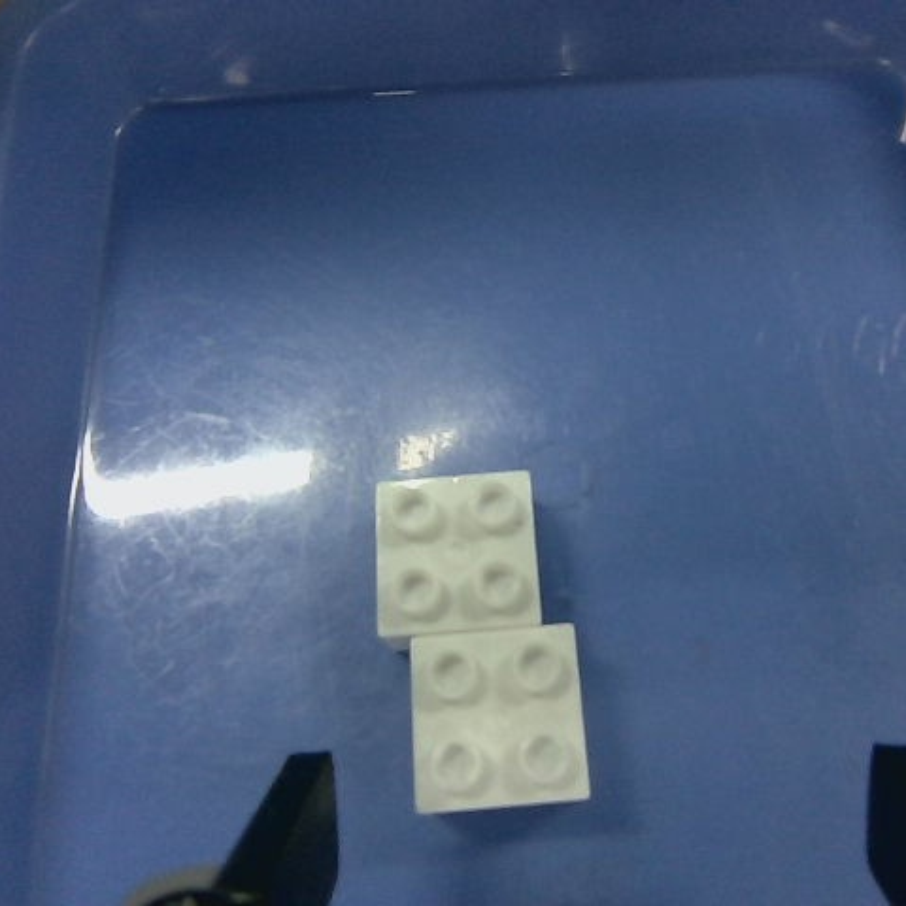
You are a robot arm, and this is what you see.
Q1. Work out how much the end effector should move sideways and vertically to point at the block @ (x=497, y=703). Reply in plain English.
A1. Translate 1.9 cm left and 1.2 cm up.

